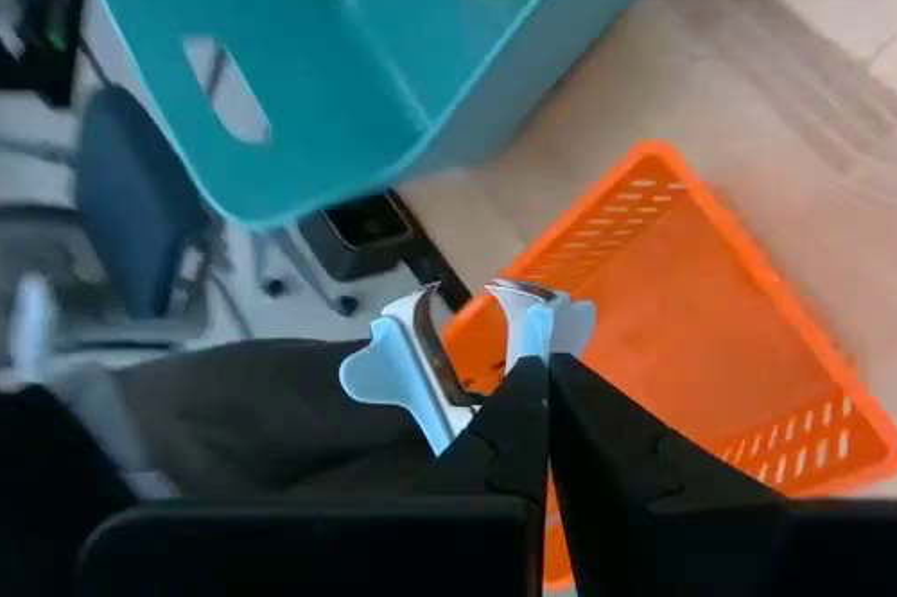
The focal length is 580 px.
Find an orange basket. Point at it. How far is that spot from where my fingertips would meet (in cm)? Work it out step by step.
Where the fingertips would meet: pixel (542, 377), depth ≈ 10.9 cm
Orange basket: pixel (709, 345), depth ≈ 23.2 cm
Forward = object depth - fingertip depth = 23.2 - 10.9 = 12.3 cm
Right of the fingertips ≈ 7.9 cm
Down from the fingertips ≈ 0.8 cm
Total distance = sqrt(forward^2 + right^2 + down^2) = sqrt(12.3^2 + 7.9^2 + 0.8^2) = 14.6 cm
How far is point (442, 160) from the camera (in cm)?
23.3
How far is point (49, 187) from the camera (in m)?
1.629
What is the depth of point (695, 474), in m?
0.062
